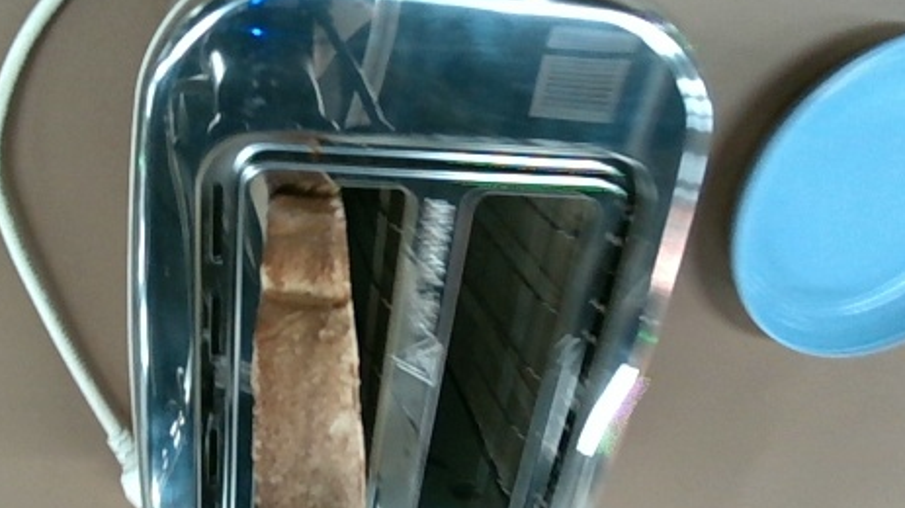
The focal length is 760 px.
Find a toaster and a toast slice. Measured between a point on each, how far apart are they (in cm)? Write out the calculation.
Toaster: pixel (626, 190), depth: about 20.6 cm
Toast slice: pixel (307, 407), depth: about 12.8 cm
Offset in the image plane: about 9.2 cm
Depth offset = 20.6 - 12.8 = 7.8 cm
Total distance = sqrt(offset in the image plane^2 + depth offset^2) = sqrt(9.2^2 + 7.8^2) = 12.1 cm
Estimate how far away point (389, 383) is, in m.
0.223
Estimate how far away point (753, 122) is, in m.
0.409
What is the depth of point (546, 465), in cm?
25.4
